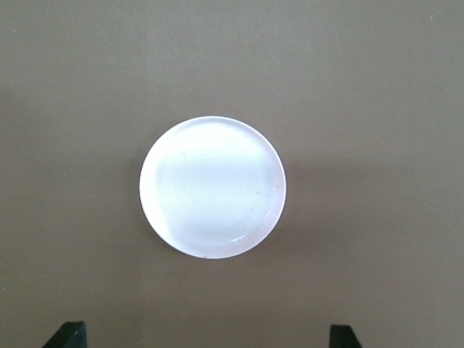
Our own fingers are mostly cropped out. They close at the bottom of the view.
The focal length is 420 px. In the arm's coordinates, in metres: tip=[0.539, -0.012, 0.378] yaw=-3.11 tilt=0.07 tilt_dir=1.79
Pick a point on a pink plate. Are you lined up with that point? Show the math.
Pink plate: pixel (214, 187)
Where the gripper would land: (224, 175)
Gap right in the image ≈ -0.015 m
Gap up in the image ≈ -0.017 m
Image right, in the arm's axes = (cos(yaw), sin(yaw)) = (cos(-3.11), sin(-3.11)) = (-1.000, -0.032)
Image up, in the arm's axes = (-sin(yaw), cos(yaw)) = (0.032, -1.000)
Move = gap right × image right + gap up × image up = -0.015 × (-1.000, -0.032) + (-0.017) × (0.032, -1.000) = (0.014, 0.017) m
New position = tip + move = (0.539, -0.012) + (0.014, 0.017) = (0.553, 0.005) m
Length of the move = √(0.014² + 0.017²) = 0.022 m
Lined up (within 0.02 m)? 0.022 ≥ 0.02, so no
